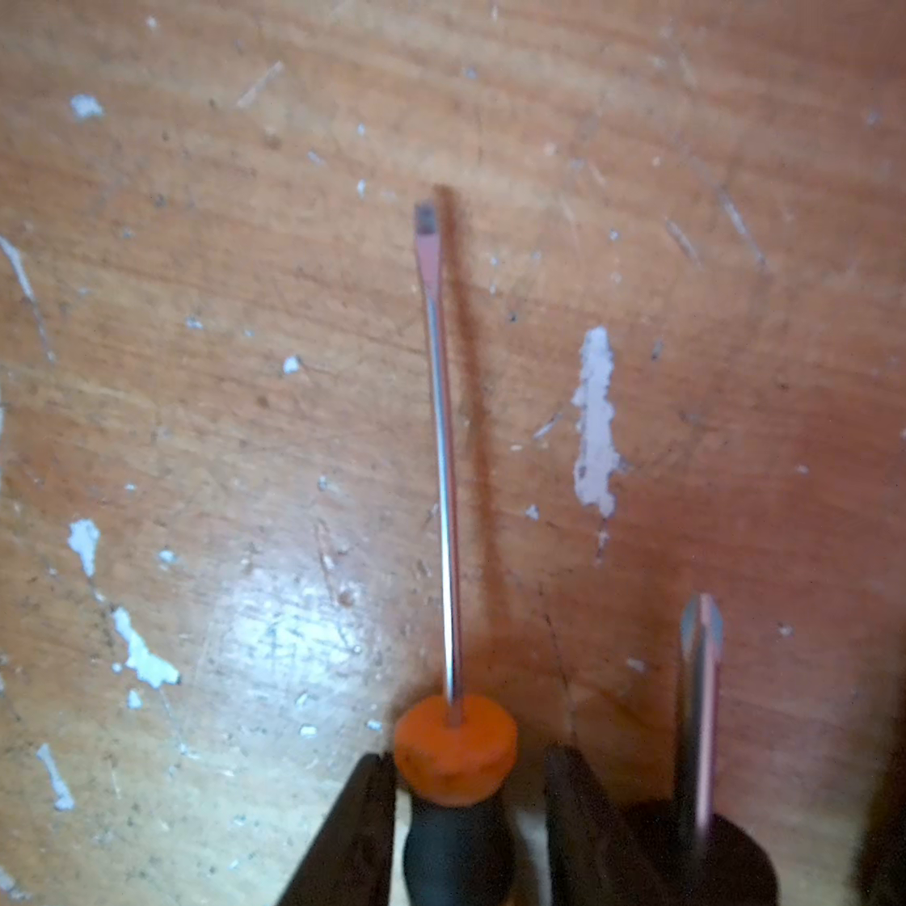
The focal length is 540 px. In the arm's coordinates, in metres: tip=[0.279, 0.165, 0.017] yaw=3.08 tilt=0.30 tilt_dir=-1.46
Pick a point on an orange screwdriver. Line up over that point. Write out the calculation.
Orange screwdriver: at (453, 752)
Spot straight below the gripper: (474, 786)
Error right in the image: about -0.003 m
Error up in the image: about 0.013 m
Image right, in the arm's axes = (cos(yaw), sin(yaw)) = (cos(3.08), sin(3.08)) = (-0.998, 0.062)
Image up, in the arm's axes = (-sin(yaw), cos(yaw)) = (-0.062, -0.998)
Move = error right * image right + error up * image up = -0.003 * (-0.998, 0.062) + 0.013 * (-0.062, -0.998) = (0.002, -0.013) m
Target = tip + move = (0.279, 0.165) + (0.002, -0.013) = (0.281, 0.152) m
Distance to move = sqrt(0.002^2 + (-0.013)^2) = 0.013 m
Lined up before the move (within 0.02 m)? 0.013 < 0.02, so yes
